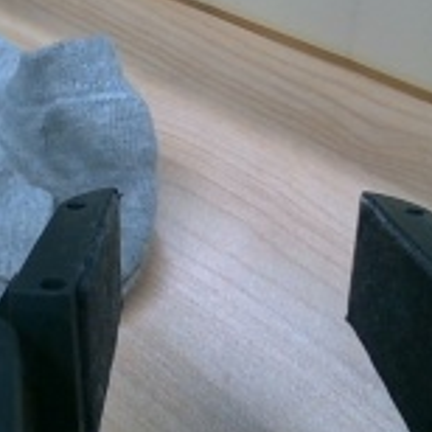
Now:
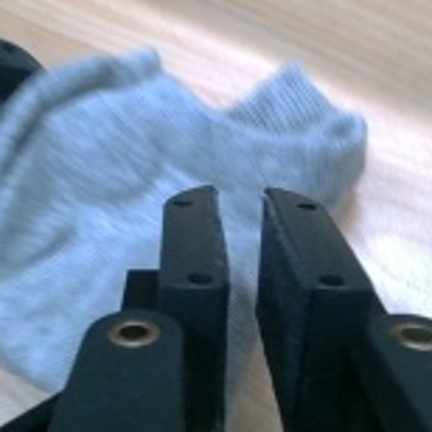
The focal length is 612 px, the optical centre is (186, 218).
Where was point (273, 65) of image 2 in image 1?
hidden
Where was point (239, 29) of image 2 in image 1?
[72, 33]
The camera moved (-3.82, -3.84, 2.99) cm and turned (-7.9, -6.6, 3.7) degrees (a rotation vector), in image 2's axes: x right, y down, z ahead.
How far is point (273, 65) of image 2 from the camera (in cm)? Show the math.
Match in image 1: hidden, so can't triangulate
Depth by eye ≈ 17.5 cm
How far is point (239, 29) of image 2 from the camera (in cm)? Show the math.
Match in image 1: (72, 33)
Lens distortion: small
With the camera's turn undone = (72, 33) rotated by (7.9, 6.6, -3.7) degrees = (125, -54)
Disparity in x = 125 - 239 = -114 px
Pixels from centre = 125 - 186 = -61 px
Depth = (focal length · move right - pixels from centre · move ahead) / disparity = (612 · (-3.82) - (-61) · 2.99) / (-114) = (-2337.84 - (-182.39)) / (-114) = -2155.45 / (-114) = 18.9 cm
